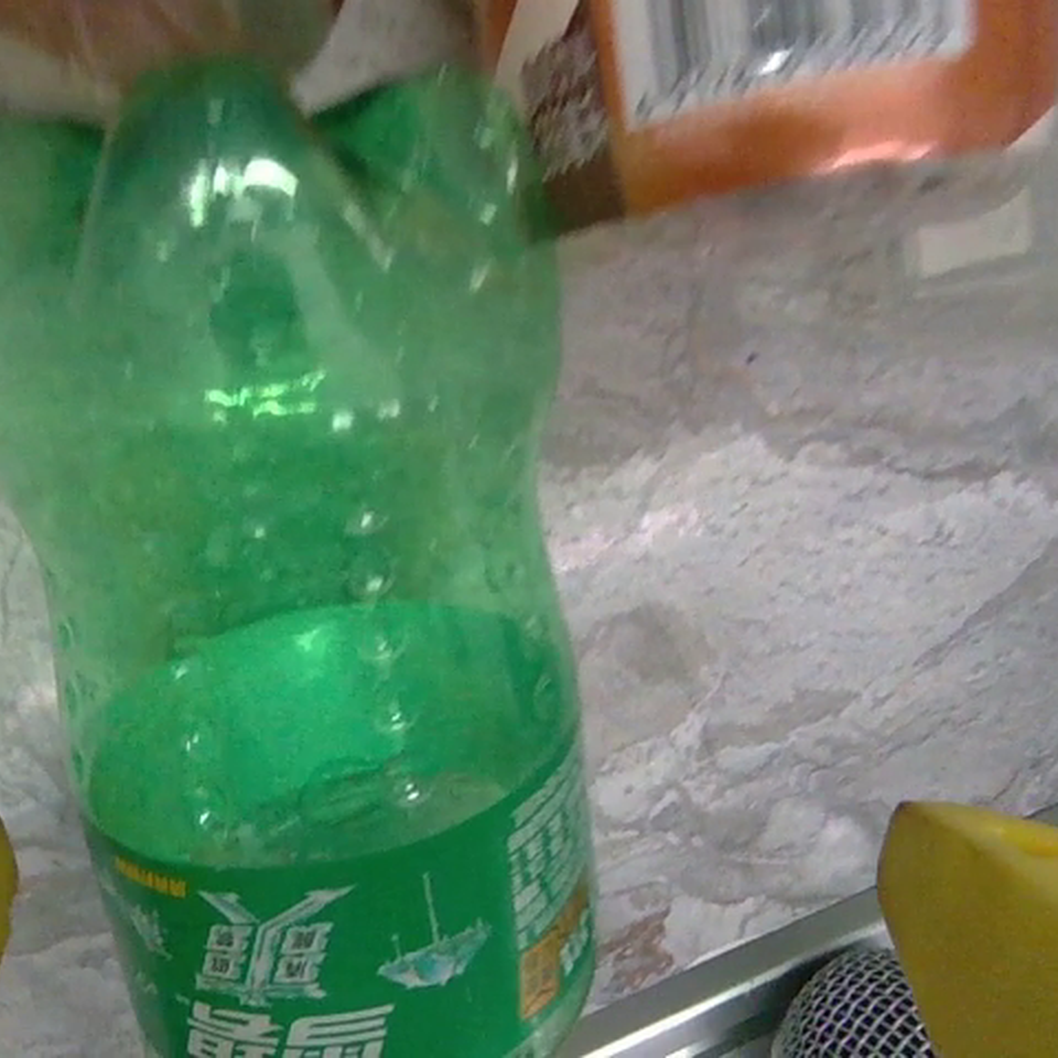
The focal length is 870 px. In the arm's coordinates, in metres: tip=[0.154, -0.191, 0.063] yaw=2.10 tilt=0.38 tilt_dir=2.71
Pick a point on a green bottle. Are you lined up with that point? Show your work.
Green bottle: at (250, 331)
Going straight down, the gripper lands at: (441, 855)
Error right in the picture ≈ -0.017 m
Error up in the picture ≈ 0.055 m
Picture right, in the arm's axes = (cos(yaw), sin(yaw)) = (cos(2.10), sin(2.10)) = (-0.505, 0.863)
Picture up, in the arm's axes = (-sin(yaw), cos(yaw)) = (-0.863, -0.505)
Move = error right × picture right + error up × picture up = -0.017 × (-0.505, 0.863) + 0.055 × (-0.863, -0.505) = (-0.039, -0.042) m
New position = tip + move = (0.154, -0.191) + (-0.039, -0.042) = (0.115, -0.233) m
Length of the move = √((-0.039)² + (-0.042)²) = 0.057 m
Lined up (within 0.02 m)? 0.057 ≥ 0.02, so no
